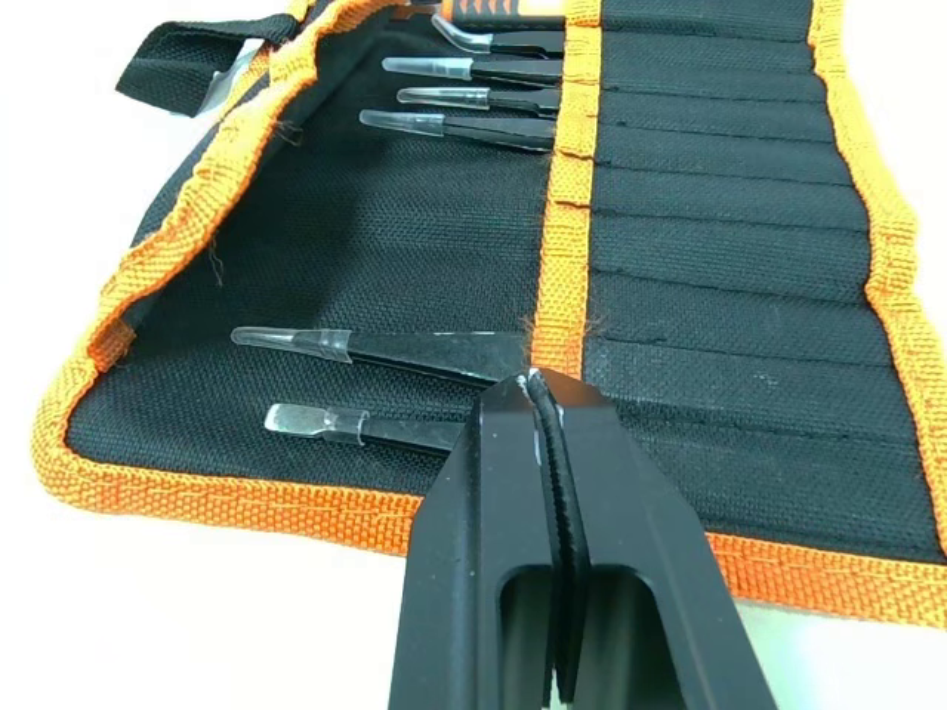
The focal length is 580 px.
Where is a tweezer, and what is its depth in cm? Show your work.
Position in the image: (527, 133)
Edges: (371, 126), (554, 136)
Span in the image = √((554 - 371)² + (136 - 126)²) = 183 px
Real span ≈ 4.7 cm
Depth = focal length × real span / span in the image = 580 × 4.7 / 183 = 14.9 cm
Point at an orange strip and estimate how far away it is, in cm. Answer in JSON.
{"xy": [557, 333], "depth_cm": 11.1}
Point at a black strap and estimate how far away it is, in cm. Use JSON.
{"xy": [179, 58], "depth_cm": 16.3}
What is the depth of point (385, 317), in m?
0.116
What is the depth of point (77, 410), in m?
0.105
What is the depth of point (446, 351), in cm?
10.9
